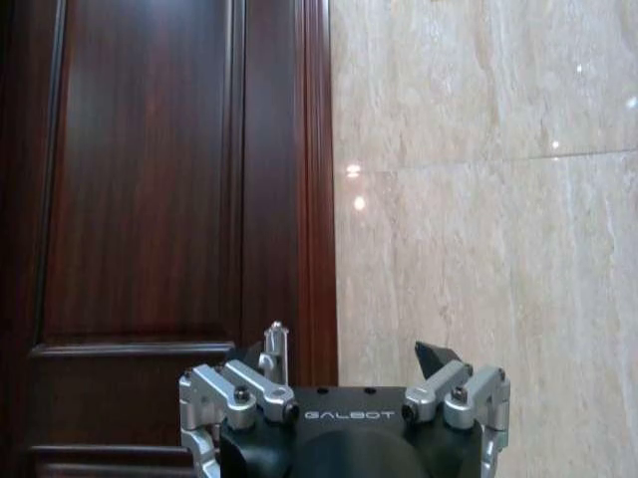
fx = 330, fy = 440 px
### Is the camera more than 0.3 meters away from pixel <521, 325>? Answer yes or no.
Yes

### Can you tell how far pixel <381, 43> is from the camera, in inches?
Its depth is about 22.0 inches.

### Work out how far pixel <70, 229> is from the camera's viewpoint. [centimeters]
It's 69.8 centimeters away.

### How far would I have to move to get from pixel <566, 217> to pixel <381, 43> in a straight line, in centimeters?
It's about 35.5 centimeters.

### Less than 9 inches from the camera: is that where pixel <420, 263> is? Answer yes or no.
No

